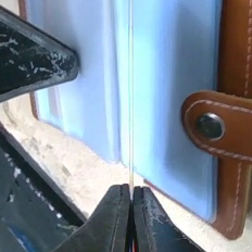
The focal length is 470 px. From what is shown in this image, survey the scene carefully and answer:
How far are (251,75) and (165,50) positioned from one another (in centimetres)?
3.7

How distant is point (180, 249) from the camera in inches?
3.57

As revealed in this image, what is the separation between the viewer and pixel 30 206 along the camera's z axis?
13.41 inches

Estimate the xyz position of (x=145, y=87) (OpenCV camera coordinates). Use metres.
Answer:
(0.008, -0.016, 0.191)

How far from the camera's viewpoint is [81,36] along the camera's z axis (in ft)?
0.71

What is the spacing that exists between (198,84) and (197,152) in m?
0.03

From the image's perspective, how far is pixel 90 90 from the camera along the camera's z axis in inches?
8.76

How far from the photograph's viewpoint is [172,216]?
0.727 feet

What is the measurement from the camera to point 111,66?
0.20 meters

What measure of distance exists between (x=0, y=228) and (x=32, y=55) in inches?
8.75

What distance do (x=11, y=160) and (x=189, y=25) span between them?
8.68 inches

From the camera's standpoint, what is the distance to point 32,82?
21.5 cm

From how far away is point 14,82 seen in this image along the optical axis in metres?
0.21

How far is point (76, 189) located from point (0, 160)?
0.313 ft

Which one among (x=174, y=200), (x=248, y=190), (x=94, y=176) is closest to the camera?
(x=248, y=190)

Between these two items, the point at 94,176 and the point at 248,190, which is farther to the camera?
the point at 94,176

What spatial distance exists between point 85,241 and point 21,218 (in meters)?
0.28

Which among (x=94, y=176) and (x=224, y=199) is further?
(x=94, y=176)

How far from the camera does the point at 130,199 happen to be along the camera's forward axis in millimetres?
126

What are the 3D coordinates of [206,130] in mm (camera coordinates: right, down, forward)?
(26, 1, 152)

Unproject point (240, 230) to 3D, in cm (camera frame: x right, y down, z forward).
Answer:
(4.4, 4.0, 17.9)

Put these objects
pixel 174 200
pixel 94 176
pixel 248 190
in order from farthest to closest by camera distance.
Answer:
pixel 94 176
pixel 174 200
pixel 248 190

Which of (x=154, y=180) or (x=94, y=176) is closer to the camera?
(x=154, y=180)
